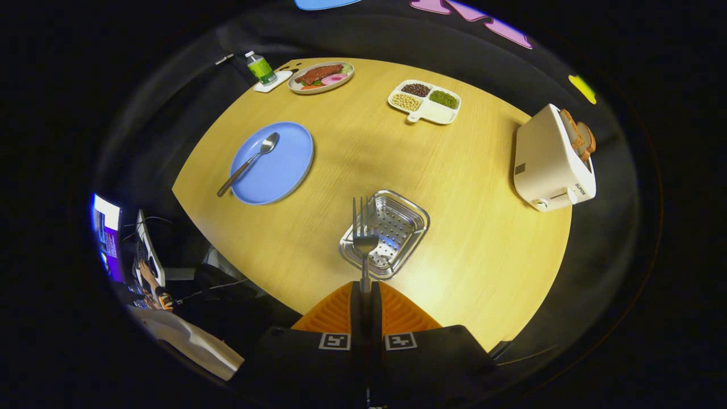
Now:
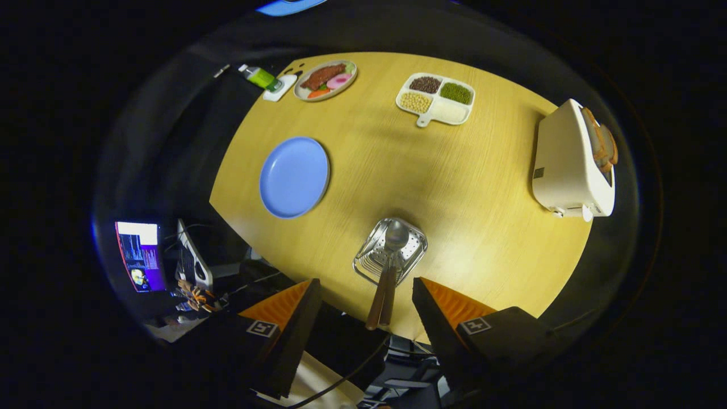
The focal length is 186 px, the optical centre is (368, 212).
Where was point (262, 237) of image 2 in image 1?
[224, 229]
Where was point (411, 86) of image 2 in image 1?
[403, 89]
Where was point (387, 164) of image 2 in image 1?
[374, 154]
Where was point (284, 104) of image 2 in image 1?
[274, 95]
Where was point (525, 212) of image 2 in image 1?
[508, 206]
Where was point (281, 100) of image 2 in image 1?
[272, 91]
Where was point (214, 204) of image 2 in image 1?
[176, 193]
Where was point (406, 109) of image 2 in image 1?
[397, 107]
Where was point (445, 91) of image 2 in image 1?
[434, 97]
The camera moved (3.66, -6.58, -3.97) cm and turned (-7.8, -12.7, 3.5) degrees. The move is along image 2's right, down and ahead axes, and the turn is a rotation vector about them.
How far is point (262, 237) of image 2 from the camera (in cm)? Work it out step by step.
Match in image 1: (224, 229)
Lens distortion: too large to triangulate
Estimated depth: about 43.6 cm
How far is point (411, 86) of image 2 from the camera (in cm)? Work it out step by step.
Match in image 1: (403, 89)
Lens distortion: too large to triangulate
Estimated depth: about 32.0 cm
